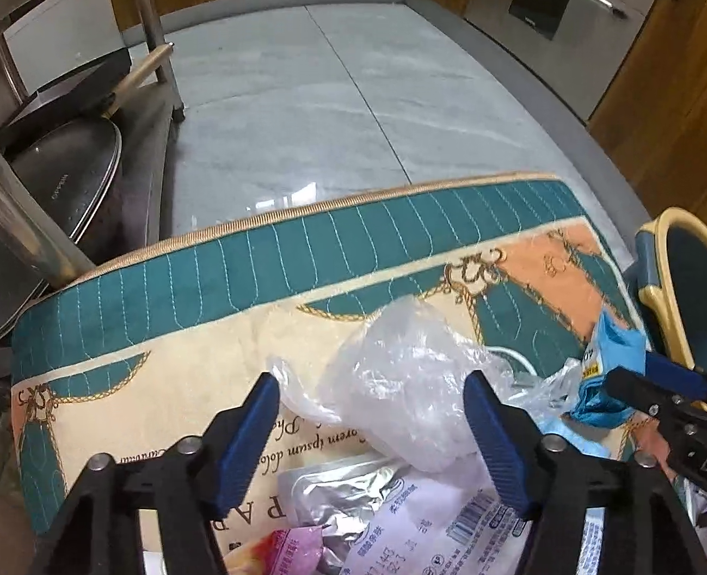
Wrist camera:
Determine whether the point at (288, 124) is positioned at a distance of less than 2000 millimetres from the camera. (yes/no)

yes

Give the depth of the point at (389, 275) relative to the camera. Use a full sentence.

The distance between the lens and the point at (389, 275) is 204 millimetres.

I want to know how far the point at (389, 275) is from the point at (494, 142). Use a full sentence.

distance from the point at (389, 275) to the point at (494, 142) is roughly 599 millimetres

